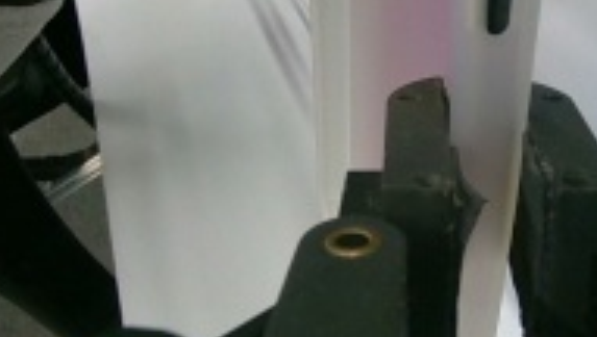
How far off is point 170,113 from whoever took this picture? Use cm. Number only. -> 36.9
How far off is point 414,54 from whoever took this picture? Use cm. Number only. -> 11.3
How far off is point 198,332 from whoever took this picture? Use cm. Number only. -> 27.9
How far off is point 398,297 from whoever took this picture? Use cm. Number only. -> 6.4
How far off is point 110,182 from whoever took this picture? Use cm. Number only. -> 36.3
